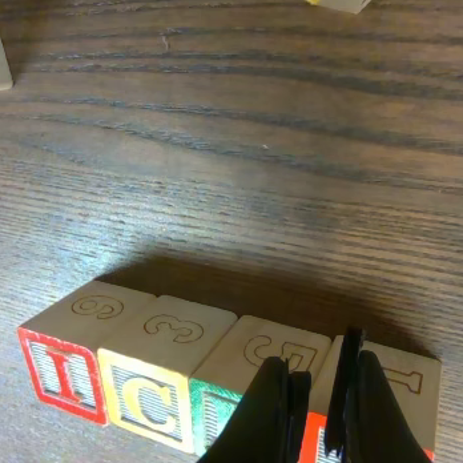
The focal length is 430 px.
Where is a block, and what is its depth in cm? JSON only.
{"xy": [63, 334], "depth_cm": 12.5}
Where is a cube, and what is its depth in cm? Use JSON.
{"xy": [152, 355], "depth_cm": 11.6}
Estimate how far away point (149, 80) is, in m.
0.117
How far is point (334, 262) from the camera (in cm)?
11.7
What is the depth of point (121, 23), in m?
0.113
